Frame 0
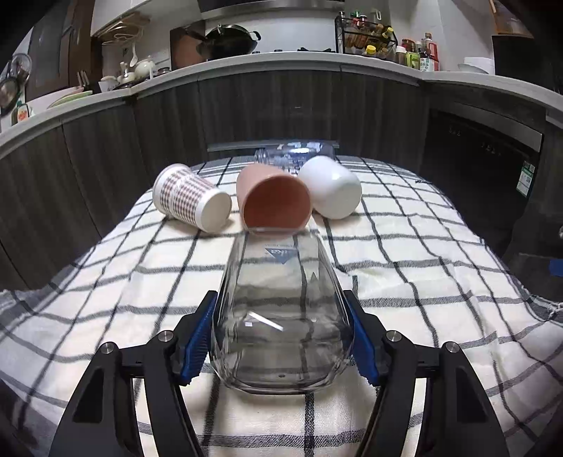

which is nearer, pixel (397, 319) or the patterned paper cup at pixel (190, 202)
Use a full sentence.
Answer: Between pixel (397, 319) and the patterned paper cup at pixel (190, 202), the one more in the foreground is pixel (397, 319).
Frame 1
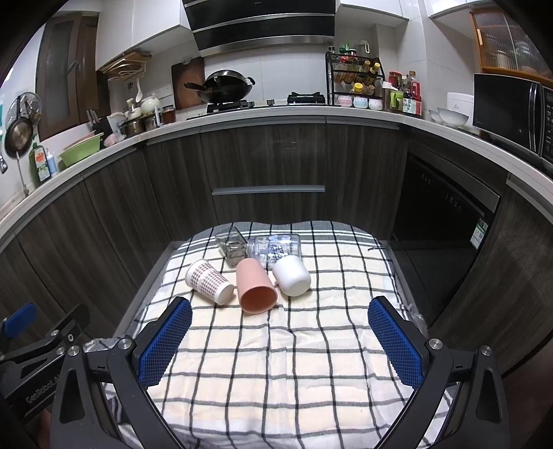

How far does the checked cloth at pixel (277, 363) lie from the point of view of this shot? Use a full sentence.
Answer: From the lens, the checked cloth at pixel (277, 363) is about 0.310 m away.
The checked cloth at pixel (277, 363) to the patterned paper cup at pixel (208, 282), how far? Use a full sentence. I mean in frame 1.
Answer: In the real scene, the checked cloth at pixel (277, 363) and the patterned paper cup at pixel (208, 282) are separated by 0.204 m, point to point.
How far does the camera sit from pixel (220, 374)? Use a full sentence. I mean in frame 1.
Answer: The image puts pixel (220, 374) at a depth of 0.293 m.
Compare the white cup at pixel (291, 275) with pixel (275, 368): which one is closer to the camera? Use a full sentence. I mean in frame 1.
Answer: Between the white cup at pixel (291, 275) and pixel (275, 368), the one closer to the camera is pixel (275, 368).
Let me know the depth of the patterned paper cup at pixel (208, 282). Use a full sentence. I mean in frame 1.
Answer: Measured from the camera, the patterned paper cup at pixel (208, 282) is 0.403 m away.
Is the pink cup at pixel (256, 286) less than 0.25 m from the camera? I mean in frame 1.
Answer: No.
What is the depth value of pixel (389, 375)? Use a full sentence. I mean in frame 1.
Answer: In camera coordinates, pixel (389, 375) has a depth of 0.262 m.
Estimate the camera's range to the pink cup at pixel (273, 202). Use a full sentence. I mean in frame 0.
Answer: The distance from the camera to the pink cup at pixel (273, 202) is 0.228 m.
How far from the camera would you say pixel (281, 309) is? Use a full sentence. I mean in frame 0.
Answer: Pixel (281, 309) sits 0.087 m from the camera.
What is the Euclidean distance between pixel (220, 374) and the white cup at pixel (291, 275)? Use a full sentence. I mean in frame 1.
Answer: As the crow flies, pixel (220, 374) to the white cup at pixel (291, 275) is 0.226 m.
